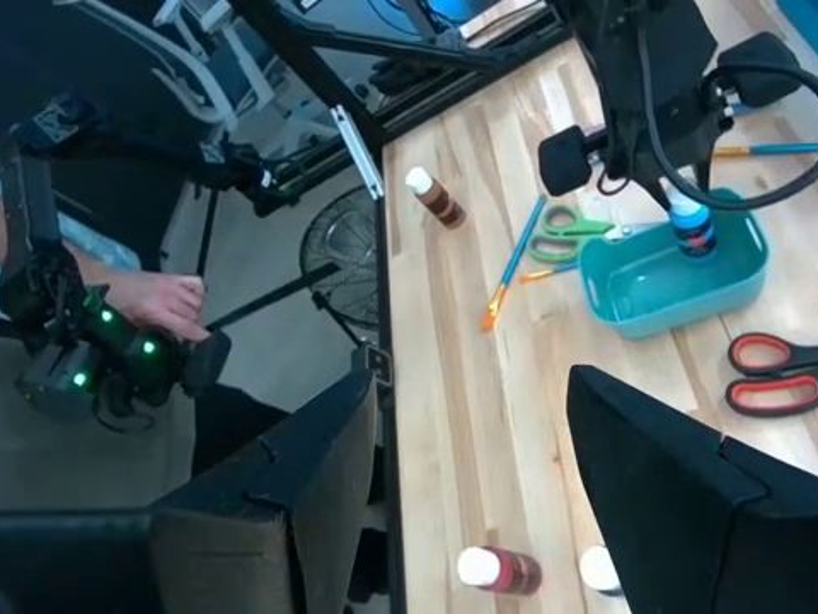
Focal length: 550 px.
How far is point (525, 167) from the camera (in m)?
0.725
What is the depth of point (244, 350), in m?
2.331
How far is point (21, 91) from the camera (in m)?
2.385
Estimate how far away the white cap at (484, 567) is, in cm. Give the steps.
Actual span ≈ 3.3 cm
Edges: (457, 567), (500, 567)
Span in pixels = 500 - 457 = 43 px
Distance = focal length · actual span / span in pixels = 550 · 3.3 / 43 = 42.2 cm
